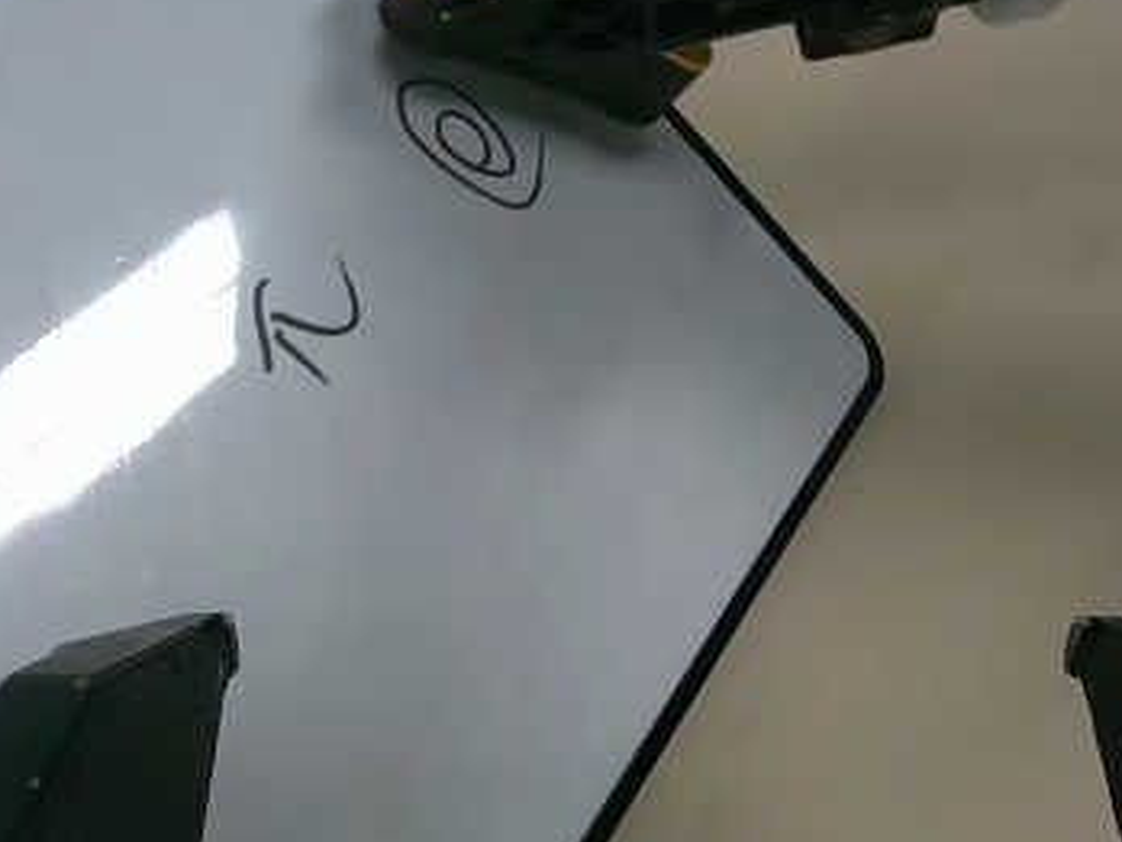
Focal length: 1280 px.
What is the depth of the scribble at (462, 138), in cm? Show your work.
Physical size ≈ 3.5 cm
Endpoints: (398, 103), (543, 182)
Size in pixels = √((543 − 398)² + (182 − 103)²) = 165 px
Distance = focal length × physical size / size in pixels = 1280 × 3.5 / 165 = 27.2 cm
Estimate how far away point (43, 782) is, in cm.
6.7
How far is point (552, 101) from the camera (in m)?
0.29
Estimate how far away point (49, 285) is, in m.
0.22
